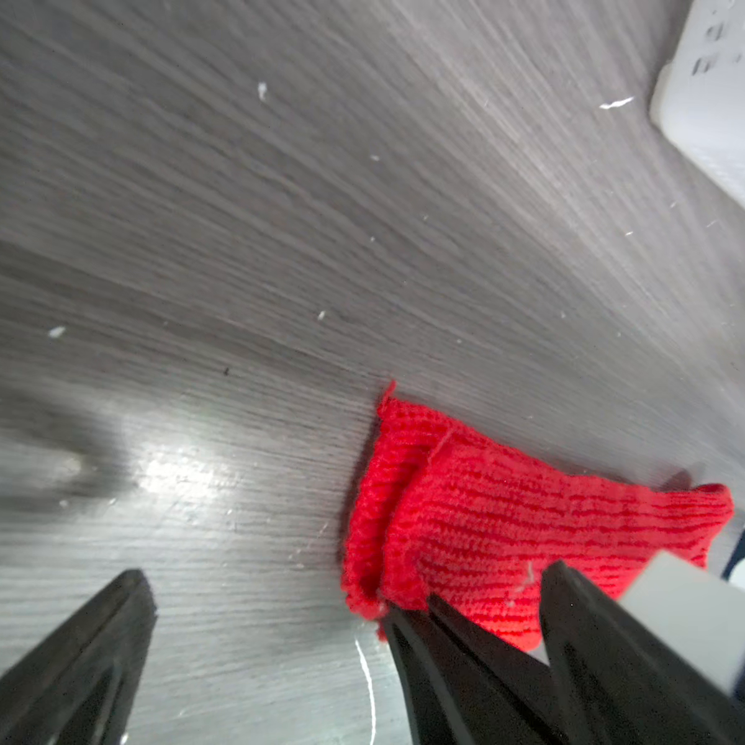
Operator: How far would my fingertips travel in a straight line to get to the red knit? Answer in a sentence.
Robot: The Euclidean distance from the gripper fingertips to the red knit is 9.6 cm.
